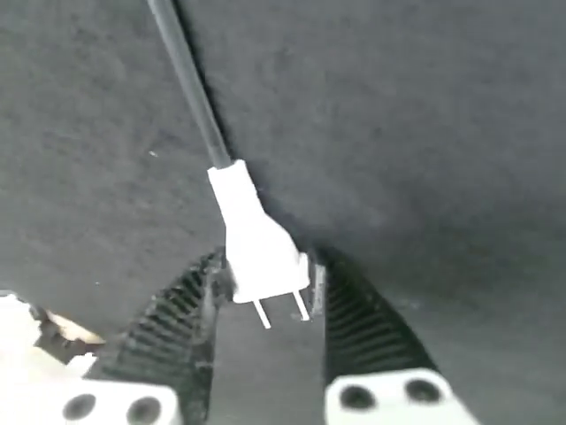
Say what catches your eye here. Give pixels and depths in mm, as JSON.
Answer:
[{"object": "white two-prong plug", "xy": [259, 251], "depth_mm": 119}]

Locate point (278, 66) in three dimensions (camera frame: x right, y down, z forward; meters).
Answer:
(-0.003, -0.032, 0.087)

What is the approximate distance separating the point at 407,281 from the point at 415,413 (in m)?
0.047

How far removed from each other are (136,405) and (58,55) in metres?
0.088

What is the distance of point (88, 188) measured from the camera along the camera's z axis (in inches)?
5.21

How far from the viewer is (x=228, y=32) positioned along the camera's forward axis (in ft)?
0.282

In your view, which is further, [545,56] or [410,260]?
[410,260]

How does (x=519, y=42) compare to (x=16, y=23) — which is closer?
(x=519, y=42)

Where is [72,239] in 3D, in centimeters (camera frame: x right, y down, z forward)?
(-8.5, 1.0, 15.5)

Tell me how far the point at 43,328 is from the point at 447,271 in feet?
0.664

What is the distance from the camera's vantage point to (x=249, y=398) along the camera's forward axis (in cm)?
20.3

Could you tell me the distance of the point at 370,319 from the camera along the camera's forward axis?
97mm

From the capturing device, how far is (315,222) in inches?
4.40

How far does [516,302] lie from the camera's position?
4.33 inches

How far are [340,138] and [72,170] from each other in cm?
9.0

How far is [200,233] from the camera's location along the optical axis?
5.17 inches

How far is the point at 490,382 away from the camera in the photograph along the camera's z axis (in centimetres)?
13.5

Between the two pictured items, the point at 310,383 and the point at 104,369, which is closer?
the point at 104,369
